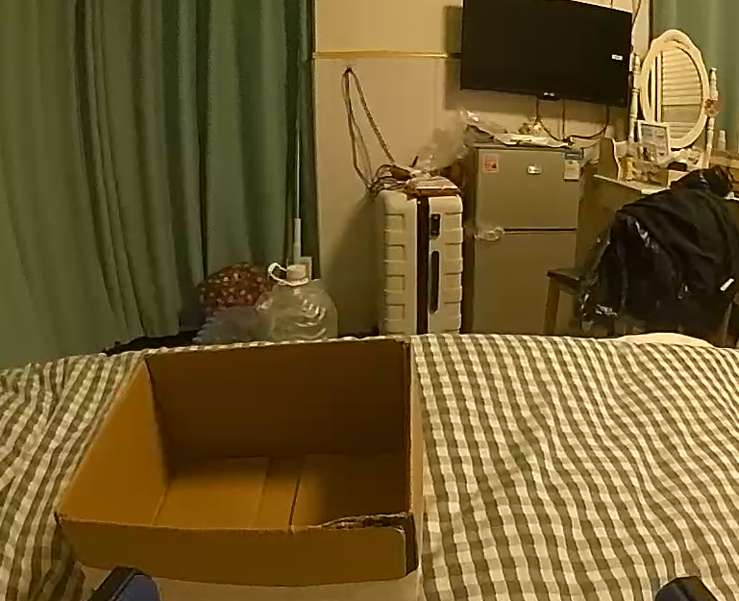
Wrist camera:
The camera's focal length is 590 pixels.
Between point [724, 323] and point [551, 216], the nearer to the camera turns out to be point [724, 323].
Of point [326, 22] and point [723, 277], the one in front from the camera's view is point [723, 277].
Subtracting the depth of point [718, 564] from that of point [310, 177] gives 2.01m.
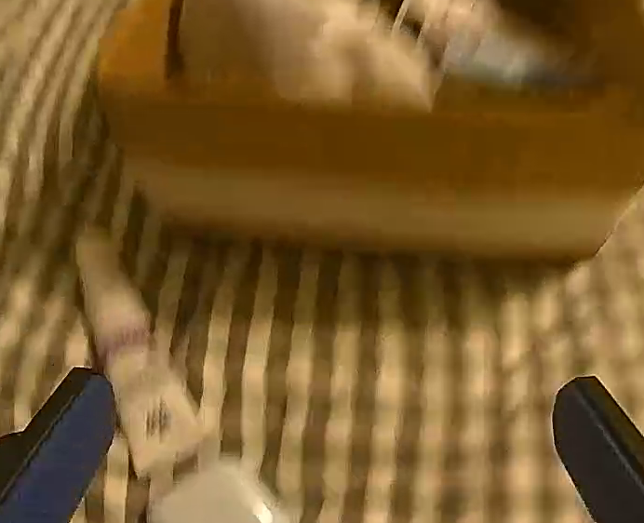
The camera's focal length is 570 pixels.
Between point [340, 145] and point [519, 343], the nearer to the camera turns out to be point [340, 145].
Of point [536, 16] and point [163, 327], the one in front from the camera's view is point [163, 327].
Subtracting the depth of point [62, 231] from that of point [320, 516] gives -0.06m.
